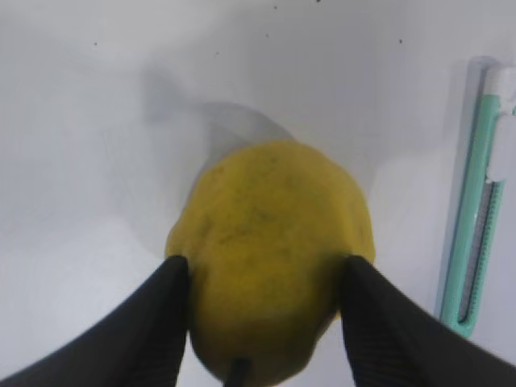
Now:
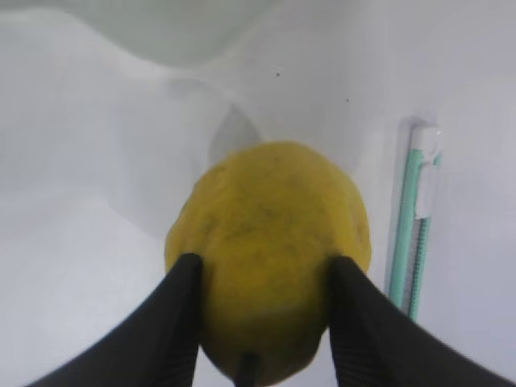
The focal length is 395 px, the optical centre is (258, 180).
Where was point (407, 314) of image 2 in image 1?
[469, 297]
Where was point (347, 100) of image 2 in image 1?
[405, 34]
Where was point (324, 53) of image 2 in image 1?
out of view
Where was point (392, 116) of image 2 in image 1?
[460, 55]
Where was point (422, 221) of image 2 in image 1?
[494, 185]
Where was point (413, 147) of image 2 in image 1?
[486, 93]
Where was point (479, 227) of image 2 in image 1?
out of view
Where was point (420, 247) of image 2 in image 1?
[489, 217]
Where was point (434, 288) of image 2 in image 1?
[502, 266]
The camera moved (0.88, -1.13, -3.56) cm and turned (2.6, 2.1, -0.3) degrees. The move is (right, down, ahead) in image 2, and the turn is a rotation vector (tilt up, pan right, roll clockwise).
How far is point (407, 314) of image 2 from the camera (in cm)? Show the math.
Same point in image 1: (469, 297)
Lens distortion: small
Without the rotation = (469, 297) rotated by (-2.6, -2.1, 0.3) degrees = (453, 315)
Disparity in x = 453 - 407 = 46 px
Pixels from centre = 453 - 258 = 195 px
Depth = (focal length * move right - pixels from centre * move ahead) / disparity = (395 * 0.88 - 195 * (-3.56)) / 46 = (347.6 - (-694.2)) / 46 = 1041.8 / 46 = 22.6 cm
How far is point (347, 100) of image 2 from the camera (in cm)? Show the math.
Same point in image 1: (405, 34)
Lens distortion: small
Without the rotation = (405, 34) rotated by (-2.6, -2.1, 0.3) degrees = (387, 56)
Disparity in y = 56 - 100 = -44 px
Pixels from centre = 56 - 180 = -124 px
Depth = (focal length * move down - pixels from centre * move ahead) / disparity = (395 * (-1.13) - (-124) * (-3.56)) / (-44) = (-446.35 - 441.44) / (-44) = -887.79 / (-44) = 20.2 cm
